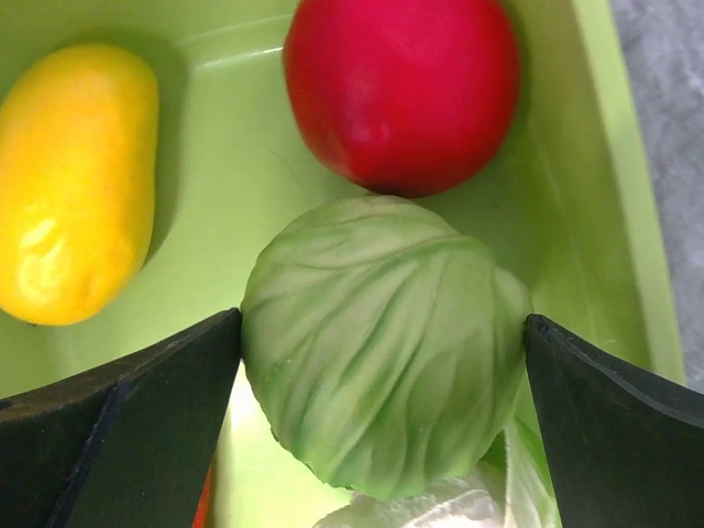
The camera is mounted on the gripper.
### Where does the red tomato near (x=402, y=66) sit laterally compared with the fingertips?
right 0.6 cm

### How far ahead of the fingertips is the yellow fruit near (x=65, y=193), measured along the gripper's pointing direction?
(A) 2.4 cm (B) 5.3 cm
B

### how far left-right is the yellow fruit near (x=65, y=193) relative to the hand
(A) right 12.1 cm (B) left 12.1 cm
B

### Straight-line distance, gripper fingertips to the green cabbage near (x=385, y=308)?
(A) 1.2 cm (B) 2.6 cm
B

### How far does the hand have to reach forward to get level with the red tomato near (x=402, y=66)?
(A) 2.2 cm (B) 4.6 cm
B

